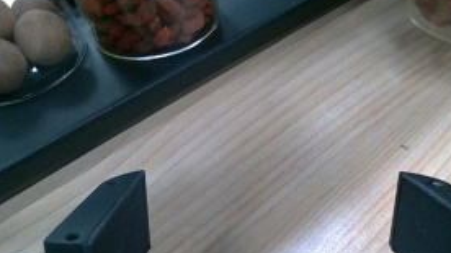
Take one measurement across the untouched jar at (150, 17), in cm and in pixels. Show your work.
Actual span ≈ 5.7 cm
Edges: (89, 17), (216, 17)
Span in the image = 216 - 89 = 127 px
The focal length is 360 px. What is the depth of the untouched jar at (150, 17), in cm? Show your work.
Distance = focal length * actual span / span in the image = 360 * 5.7 / 127 = 16.2 cm
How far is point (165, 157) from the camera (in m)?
0.15
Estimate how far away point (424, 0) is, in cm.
17.2
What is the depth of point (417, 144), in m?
0.14
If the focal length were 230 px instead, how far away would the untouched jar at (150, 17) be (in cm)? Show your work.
Distance = focal length * actual span / span in the image = 230 * 5.7 / 127 = 10.3 cm
